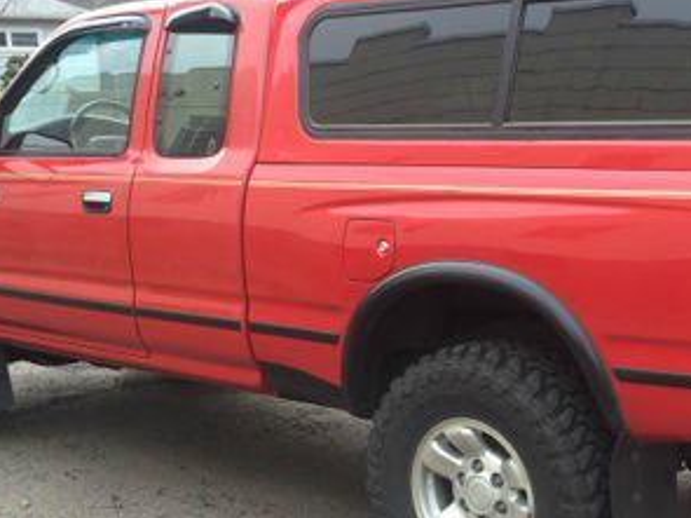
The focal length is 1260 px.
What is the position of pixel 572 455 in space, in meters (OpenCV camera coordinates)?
(0.62, 0.53, 3.35)

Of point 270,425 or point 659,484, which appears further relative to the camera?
point 270,425

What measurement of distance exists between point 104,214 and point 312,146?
103cm

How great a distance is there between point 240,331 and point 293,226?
47cm

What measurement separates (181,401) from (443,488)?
304cm

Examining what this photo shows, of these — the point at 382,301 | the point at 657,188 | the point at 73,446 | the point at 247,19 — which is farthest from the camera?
the point at 73,446

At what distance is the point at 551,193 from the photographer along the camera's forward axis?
3353mm

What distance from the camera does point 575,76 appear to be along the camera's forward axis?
11.3 ft

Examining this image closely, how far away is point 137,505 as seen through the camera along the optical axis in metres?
4.97

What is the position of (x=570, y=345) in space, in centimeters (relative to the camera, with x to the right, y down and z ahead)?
(60, 23, 332)

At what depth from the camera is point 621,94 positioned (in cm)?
333

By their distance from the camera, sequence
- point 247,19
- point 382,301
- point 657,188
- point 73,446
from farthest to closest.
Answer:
1. point 73,446
2. point 247,19
3. point 382,301
4. point 657,188

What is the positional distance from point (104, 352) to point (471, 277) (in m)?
2.03

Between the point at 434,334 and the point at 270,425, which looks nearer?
the point at 434,334

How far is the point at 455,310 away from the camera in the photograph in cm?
386

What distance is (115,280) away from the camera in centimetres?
477

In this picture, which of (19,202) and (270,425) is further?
(270,425)

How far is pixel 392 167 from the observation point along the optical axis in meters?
3.82

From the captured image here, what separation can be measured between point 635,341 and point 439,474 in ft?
2.73

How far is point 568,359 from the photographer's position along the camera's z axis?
3.54 m

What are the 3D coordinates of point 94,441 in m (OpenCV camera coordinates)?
(-1.15, 0.84, 5.89)

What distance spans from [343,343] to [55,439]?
97.7 inches

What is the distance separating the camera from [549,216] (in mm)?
3344
